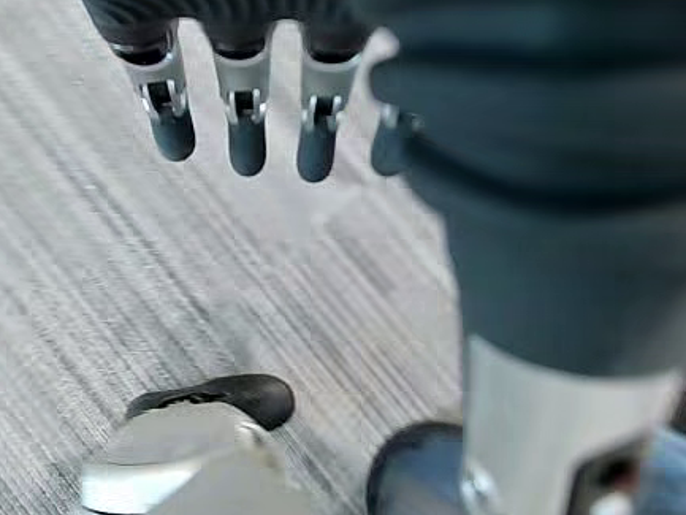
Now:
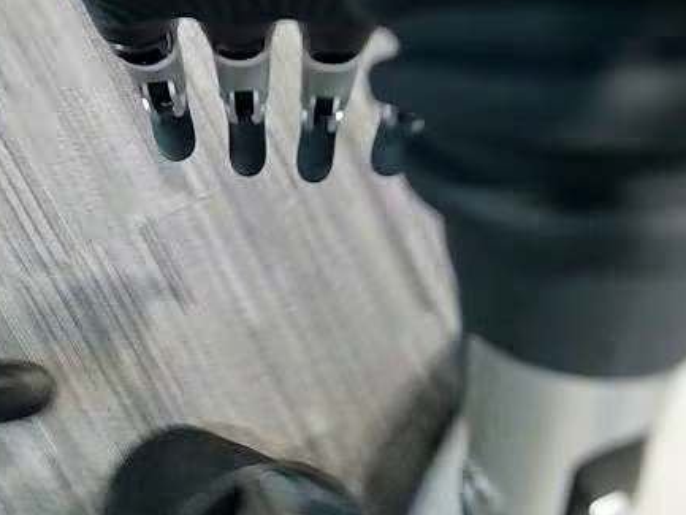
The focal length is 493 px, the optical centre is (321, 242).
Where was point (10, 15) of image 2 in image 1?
hidden
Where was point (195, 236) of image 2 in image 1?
[379, 225]
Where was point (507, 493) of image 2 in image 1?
on the gripper
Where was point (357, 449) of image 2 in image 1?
hidden
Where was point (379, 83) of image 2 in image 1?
on the gripper
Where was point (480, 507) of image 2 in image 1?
on the gripper
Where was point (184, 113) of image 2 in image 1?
on the gripper
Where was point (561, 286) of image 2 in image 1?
on the gripper
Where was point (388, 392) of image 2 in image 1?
hidden
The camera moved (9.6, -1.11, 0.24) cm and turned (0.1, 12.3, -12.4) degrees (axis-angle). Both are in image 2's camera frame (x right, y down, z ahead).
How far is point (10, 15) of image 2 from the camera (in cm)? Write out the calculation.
Same point in image 1: hidden, so can't triangulate
Estimated depth: about 51.5 cm
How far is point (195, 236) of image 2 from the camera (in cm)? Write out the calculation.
Same point in image 1: (379, 225)
Lens distortion: small
With the camera's turn undone = (379, 225) rotated by (-0.1, -12.3, 12.4) degrees = (276, 227)
Parallax in x = 276 - 195 = 81 px
Pixels from centre = 276 - 321 = -45 px
Depth = (focal length * move right - pixels from centre * move ahead) / parallax = (493 * 9.6 - (-45) * 0.24) / 81 = (4732.8 - (-10.8)) / 81 = 4743.6 / 81 = 58.6 cm
